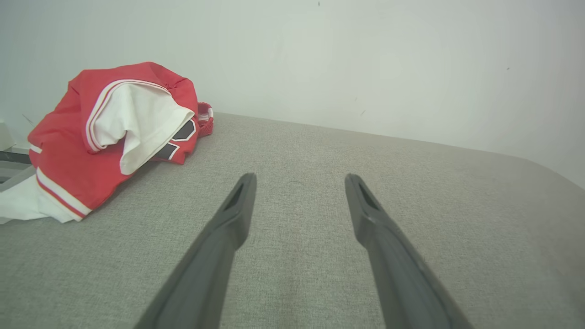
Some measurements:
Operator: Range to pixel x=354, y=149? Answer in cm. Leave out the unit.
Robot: 39.7
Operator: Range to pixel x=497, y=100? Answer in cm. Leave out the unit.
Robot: 65.1
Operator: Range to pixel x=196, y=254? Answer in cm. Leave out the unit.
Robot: 6.5
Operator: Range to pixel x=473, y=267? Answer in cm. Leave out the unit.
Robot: 22.9
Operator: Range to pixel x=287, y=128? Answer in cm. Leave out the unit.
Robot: 44.4
